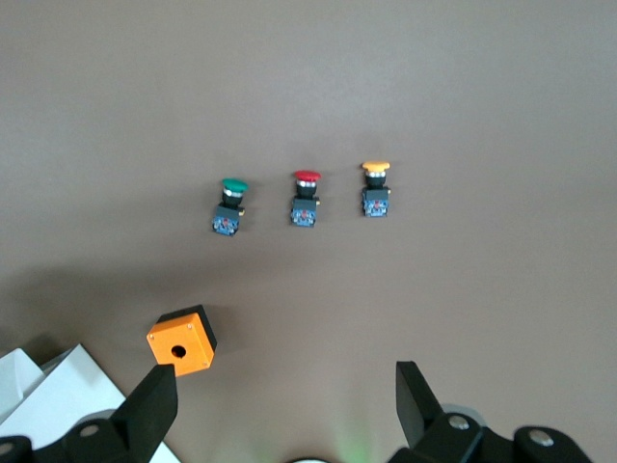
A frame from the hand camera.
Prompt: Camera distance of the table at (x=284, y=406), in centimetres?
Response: 65.2

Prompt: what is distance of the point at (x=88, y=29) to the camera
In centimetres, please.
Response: 48.8

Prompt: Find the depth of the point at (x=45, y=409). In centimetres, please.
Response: 48.4

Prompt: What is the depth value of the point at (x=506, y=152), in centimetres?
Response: 55.6

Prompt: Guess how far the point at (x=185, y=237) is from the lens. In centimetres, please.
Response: 56.7

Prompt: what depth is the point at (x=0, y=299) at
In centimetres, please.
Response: 57.6

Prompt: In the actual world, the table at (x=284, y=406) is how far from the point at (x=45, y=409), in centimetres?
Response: 35.3

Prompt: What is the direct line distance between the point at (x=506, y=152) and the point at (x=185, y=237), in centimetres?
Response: 50.1

